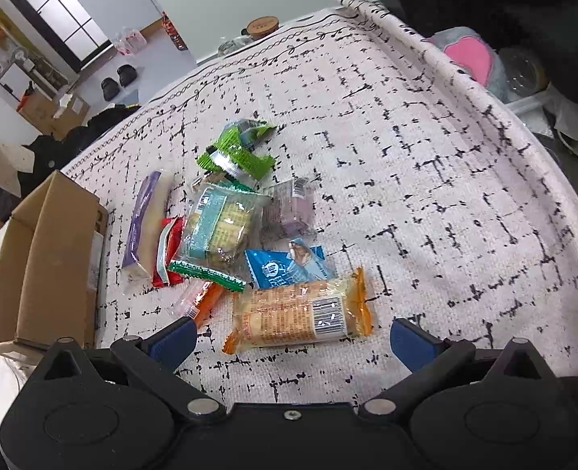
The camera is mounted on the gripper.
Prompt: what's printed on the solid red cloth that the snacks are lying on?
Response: the cloth isn't red, it's white with small black marks

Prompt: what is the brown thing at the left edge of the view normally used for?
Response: it's a cardboard box, normally used for storing or shipping things.

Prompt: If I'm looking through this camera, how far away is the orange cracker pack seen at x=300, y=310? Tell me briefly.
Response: The orange cracker pack seen at x=300, y=310 sits about 18.0cm away.

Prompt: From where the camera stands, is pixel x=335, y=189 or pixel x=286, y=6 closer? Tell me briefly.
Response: It's pixel x=335, y=189.

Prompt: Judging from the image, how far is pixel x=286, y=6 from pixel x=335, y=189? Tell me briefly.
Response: Roughly 125.9cm.

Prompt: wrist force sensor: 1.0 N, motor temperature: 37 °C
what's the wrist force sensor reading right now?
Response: 1.0 N

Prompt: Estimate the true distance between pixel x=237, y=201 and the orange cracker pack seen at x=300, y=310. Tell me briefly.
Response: It's about 9.2cm.

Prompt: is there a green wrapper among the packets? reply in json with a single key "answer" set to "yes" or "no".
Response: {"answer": "yes"}

